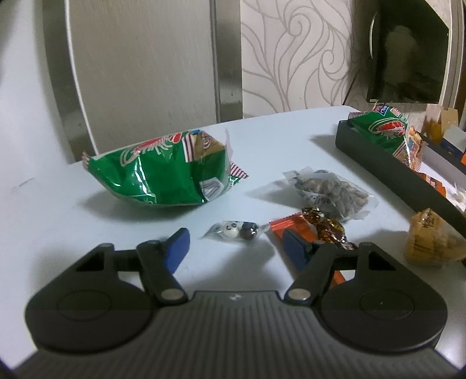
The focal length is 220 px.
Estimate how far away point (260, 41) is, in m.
0.440
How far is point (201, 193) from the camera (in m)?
0.158
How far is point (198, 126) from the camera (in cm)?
45.3
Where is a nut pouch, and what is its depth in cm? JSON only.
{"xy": [329, 192], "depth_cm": 18.5}
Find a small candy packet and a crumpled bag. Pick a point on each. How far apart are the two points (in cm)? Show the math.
Small candy packet: pixel (237, 230), depth ≈ 17.5 cm
Crumpled bag: pixel (163, 177), depth ≈ 15.1 cm
Gap in the image plane ≈ 6.9 cm
Depth gap = 17.5 − 15.1 = 2.4 cm
Total distance = √(gap in the image plane² + depth gap²) = √(6.9² + 2.4²) = 7.3 cm
